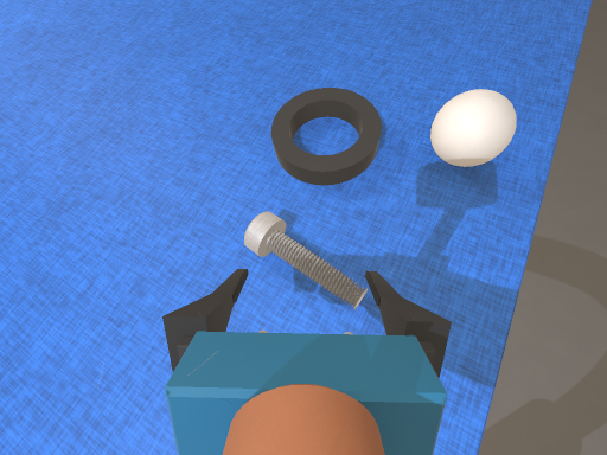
fingers to the ball how far -> Roughly 18.1 cm.
How much does the wrist need to advance for the fingertips to be even with the roll of tape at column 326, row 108? -> Roughly 16.9 cm.
gripper to the point at column 117, row 337: go left or go right? -> Left.
Distance and direction, both horizontal and vertical, from the gripper's aim to the roll of tape? -> Right: 2.1 cm and up: 11.9 cm.
How much space is there between your fingertips and the bolt? -> Roughly 3.4 cm.
